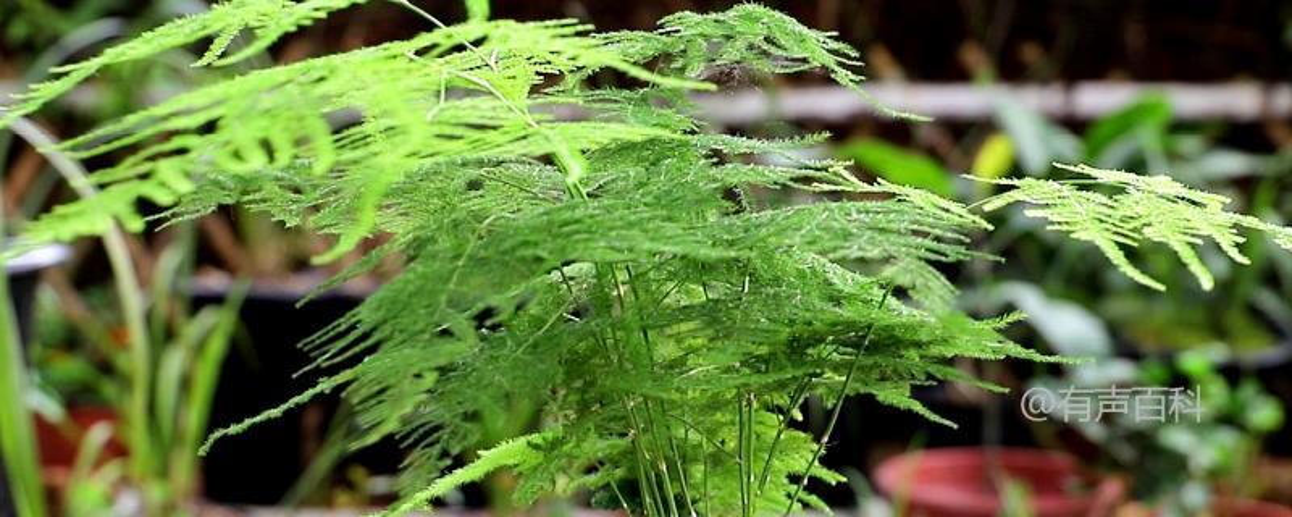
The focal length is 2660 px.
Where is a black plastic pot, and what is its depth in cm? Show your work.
Position in the image: (270, 386)
Edges: (264, 503), (283, 286)
Span in the image = √((283 - 264)² + (503 - 286)²) = 218 px
Actual span ≈ 18.3 cm
Depth = focal length × actual span / span in the image = 2660 × 18.3 / 218 = 223.3 cm
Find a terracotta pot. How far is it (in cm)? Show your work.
Position in the image: (70, 441)
Edges: (41, 461), (115, 414)
Span in the image = √((115 - 41)² + (461 - 414)²) = 88 px
Actual span ≈ 7.3 cm
Depth = focal length × actual span / span in the image = 2660 × 7.3 / 88 = 220.7 cm
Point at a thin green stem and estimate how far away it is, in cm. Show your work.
Position in the image: (126, 302)
Edges: (29, 121), (152, 474)
Span in the image = √((152 - 29)² + (474 - 121)²) = 374 px
Actual span ≈ 25.5 cm
Depth = focal length × actual span / span in the image = 2660 × 25.5 / 374 = 181.4 cm
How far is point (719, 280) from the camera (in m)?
1.100
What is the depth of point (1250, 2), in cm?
247.4
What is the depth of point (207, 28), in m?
1.057
